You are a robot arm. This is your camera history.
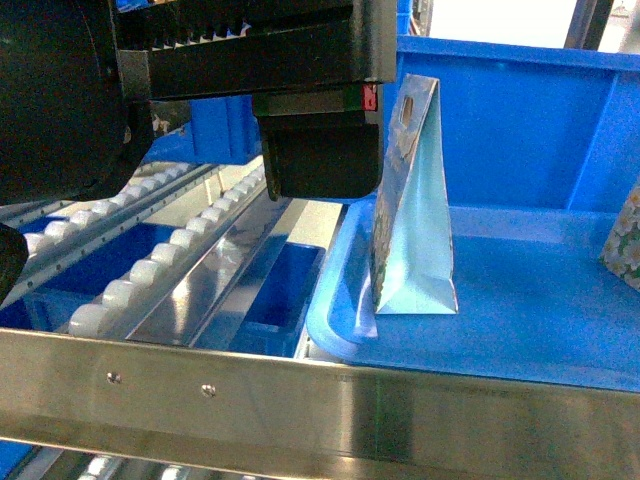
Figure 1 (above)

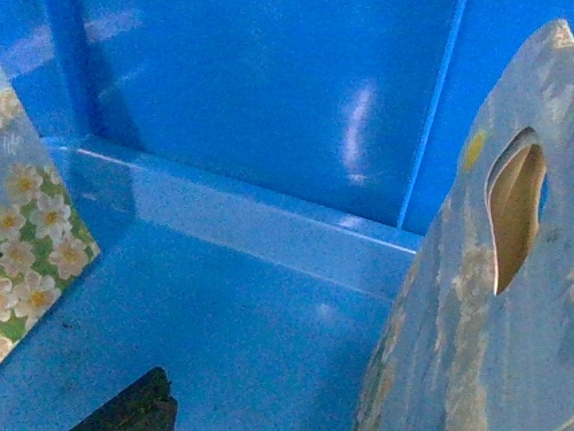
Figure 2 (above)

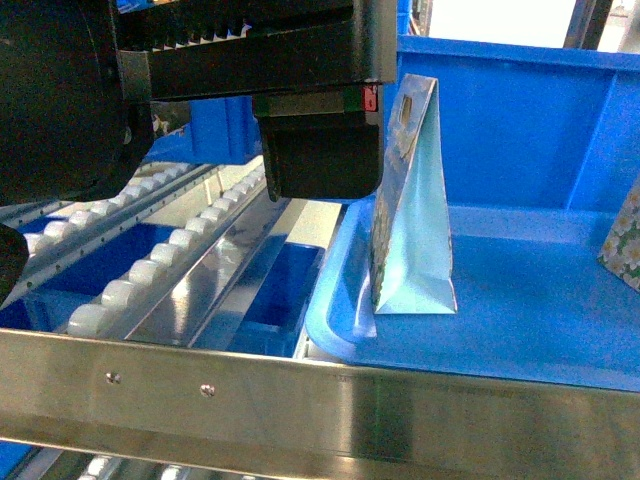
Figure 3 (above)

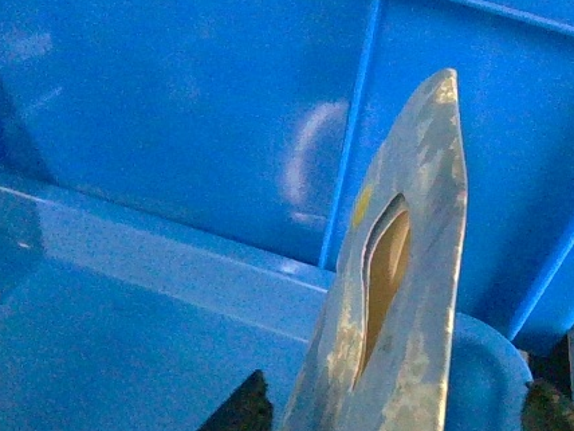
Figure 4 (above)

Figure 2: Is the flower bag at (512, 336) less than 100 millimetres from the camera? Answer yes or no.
Yes.

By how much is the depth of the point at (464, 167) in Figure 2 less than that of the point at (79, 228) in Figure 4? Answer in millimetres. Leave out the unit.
138

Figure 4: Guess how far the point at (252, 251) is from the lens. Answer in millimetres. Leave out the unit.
269

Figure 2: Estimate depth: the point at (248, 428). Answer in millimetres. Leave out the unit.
218

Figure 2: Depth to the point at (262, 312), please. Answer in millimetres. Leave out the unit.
264

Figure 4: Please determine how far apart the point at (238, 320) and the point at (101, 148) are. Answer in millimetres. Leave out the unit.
106

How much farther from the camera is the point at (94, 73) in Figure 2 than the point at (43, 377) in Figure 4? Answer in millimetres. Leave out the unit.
59

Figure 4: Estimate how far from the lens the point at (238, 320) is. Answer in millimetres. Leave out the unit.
268

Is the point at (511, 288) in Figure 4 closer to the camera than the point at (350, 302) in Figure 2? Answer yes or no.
Yes.

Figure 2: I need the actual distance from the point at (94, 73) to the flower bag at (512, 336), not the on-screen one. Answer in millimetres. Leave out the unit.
271

